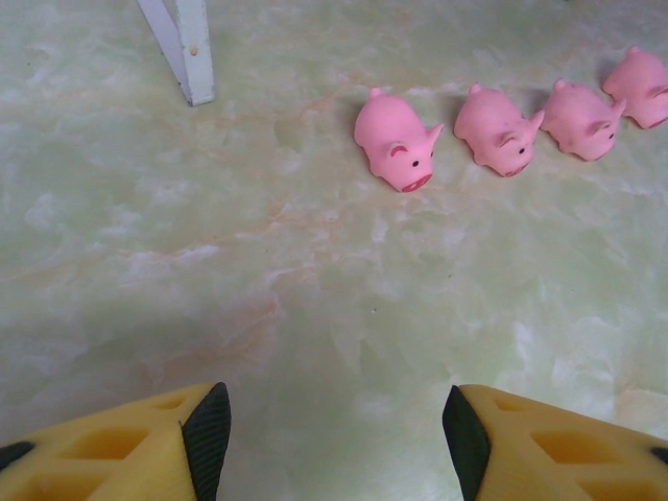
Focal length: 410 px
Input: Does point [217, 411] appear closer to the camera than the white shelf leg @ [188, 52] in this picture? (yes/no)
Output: Yes
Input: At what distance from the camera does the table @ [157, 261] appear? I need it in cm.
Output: 16.8 centimeters
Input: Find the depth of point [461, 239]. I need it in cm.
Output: 20.4 centimeters
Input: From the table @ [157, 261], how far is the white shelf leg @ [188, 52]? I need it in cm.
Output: 8.6 centimeters
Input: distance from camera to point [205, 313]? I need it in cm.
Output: 16.5 centimeters
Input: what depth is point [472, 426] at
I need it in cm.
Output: 7.8 centimeters
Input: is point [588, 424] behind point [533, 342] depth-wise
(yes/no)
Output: No
